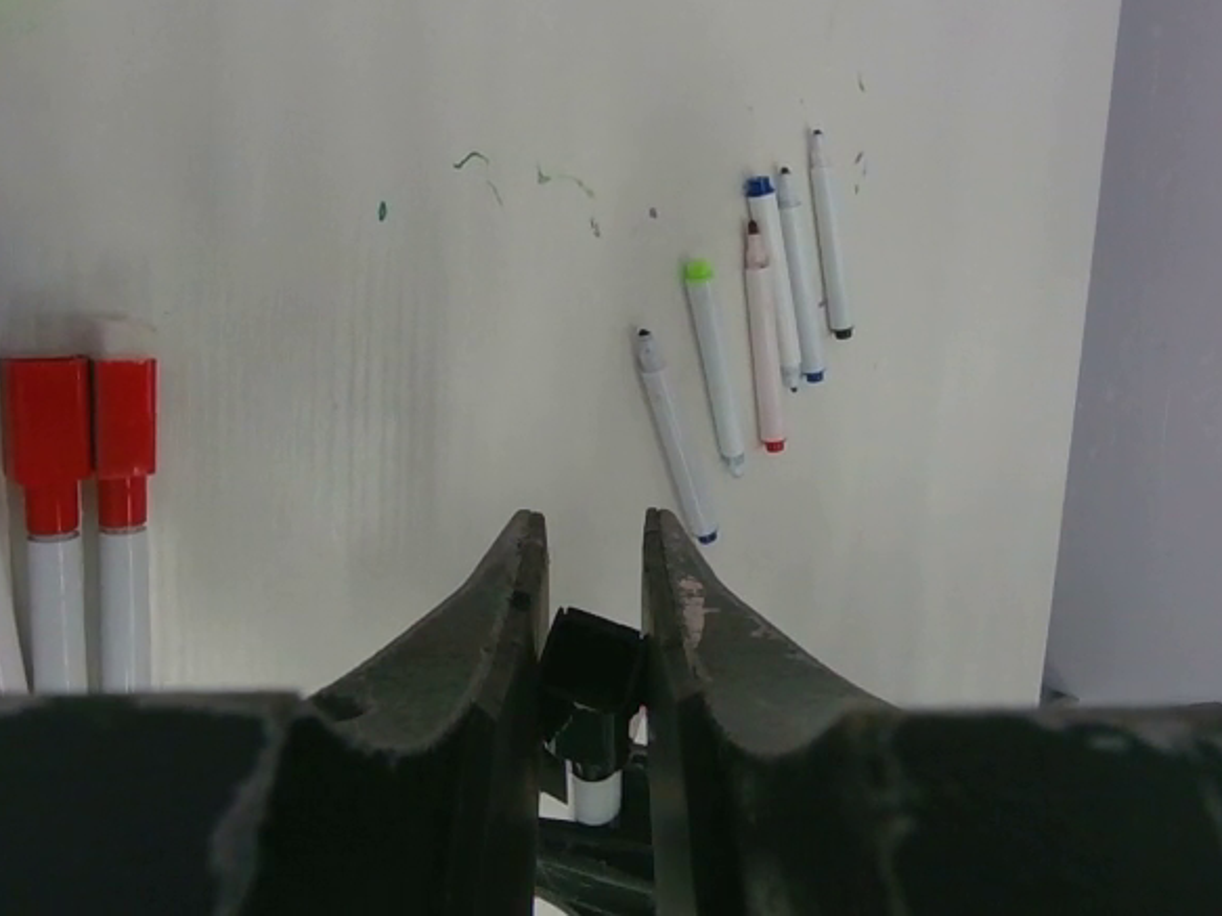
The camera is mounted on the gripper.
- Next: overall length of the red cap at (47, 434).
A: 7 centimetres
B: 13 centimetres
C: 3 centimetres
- C: 3 centimetres
